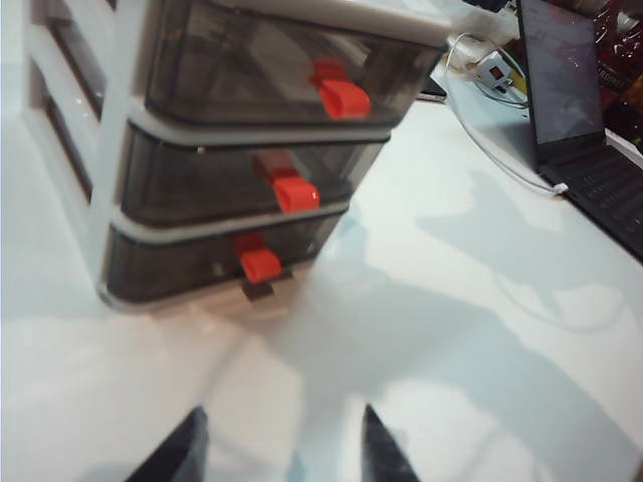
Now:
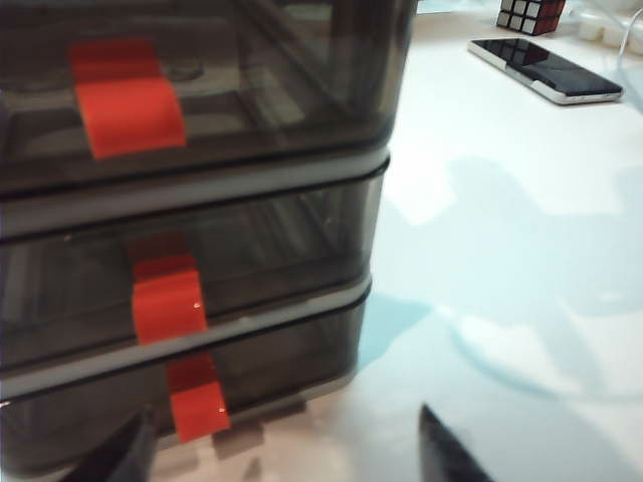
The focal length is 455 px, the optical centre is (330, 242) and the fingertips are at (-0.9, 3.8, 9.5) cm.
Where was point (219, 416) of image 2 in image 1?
[277, 266]
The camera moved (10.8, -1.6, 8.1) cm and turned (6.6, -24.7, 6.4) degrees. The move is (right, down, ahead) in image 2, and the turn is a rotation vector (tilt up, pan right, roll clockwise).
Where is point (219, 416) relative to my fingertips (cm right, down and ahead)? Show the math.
Same point in image 1: (277, 266)
Lens distortion: small
Corrected for the turn = (277, 266) rotated by (-6.6, 24.7, -6.4) degrees = (485, 317)
Parallax in x = 485 - 219 = 266 px
Pixels from centre = 485 - 330 = 155 px
Depth = (focal length * move right - pixels from centre * move ahead) / parallax = (455 * 10.8 - 155 * 8.1) / 266 = (4914 - 1255.5) / 266 = 3658.5 / 266 = 13.8 cm
Right of the camera = (x - centre x) * depth / focal length = (219 - 330) * 13.8 / 455 = -3.4 cm
Down from the camera = (y - centre y) * depth / focal length = (416 - 242) * 13.8 / 455 = 5.3 cm
From the fingertips = (right, down, depth) - fingertips = (-3.4, 5.3, 13.8) - (-0.9, 3.8, 9.5) = (-2.5, 1.5, 4.3) cm
Between the fingers? no
